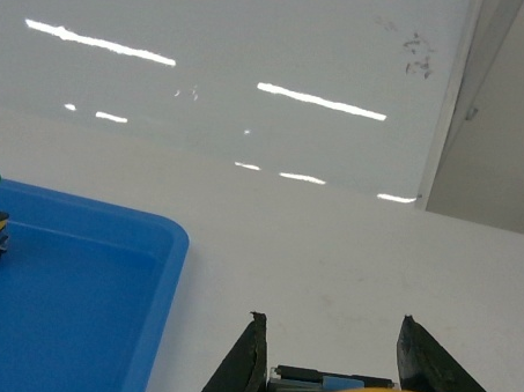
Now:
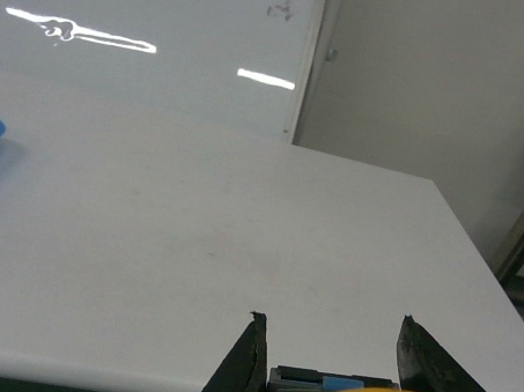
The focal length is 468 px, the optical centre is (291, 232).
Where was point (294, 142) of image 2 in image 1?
[428, 208]
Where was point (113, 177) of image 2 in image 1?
[295, 279]
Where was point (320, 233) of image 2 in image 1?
[515, 333]
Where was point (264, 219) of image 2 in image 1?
[456, 320]
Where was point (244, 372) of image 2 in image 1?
on the gripper
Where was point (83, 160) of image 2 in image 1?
[257, 257]
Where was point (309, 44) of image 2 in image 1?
[448, 102]
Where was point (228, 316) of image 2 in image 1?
out of view
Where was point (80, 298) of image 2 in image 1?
out of view
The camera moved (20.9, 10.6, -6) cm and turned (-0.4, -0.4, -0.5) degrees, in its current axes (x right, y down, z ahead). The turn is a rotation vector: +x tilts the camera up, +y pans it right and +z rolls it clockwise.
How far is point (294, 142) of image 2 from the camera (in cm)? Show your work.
Same point in image 1: (428, 208)
Lens distortion: small
Without the rotation = (428, 208) rotated by (0.4, 0.4, 0.5) degrees = (432, 206)
Disparity in x = 432 − 294 = 138 px
Pixels from centre = 432 − 291 = 141 px
Depth = (focal length × move right − pixels from centre × move ahead) ÷ disparity = (468 × 20.9 − 141 × (-6)) ÷ 138 = (9781.2 − (-846)) ÷ 138 = 10627.2 ÷ 138 = 77.0 cm
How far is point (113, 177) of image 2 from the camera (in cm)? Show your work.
Same point in image 1: (295, 279)
Lens distortion: small
Without the rotation = (295, 279) rotated by (0.4, 0.4, 0.5) degrees = (298, 276)
Disparity in x = 298 − 113 = 185 px
Pixels from centre = 298 − 291 = 7 px
Depth = (focal length × move right − pixels from centre × move ahead) ÷ disparity = (468 × 20.9 − 7 × (-6)) ÷ 185 = (9781.2 − (-42)) ÷ 185 = 9823.2 ÷ 185 = 53.1 cm
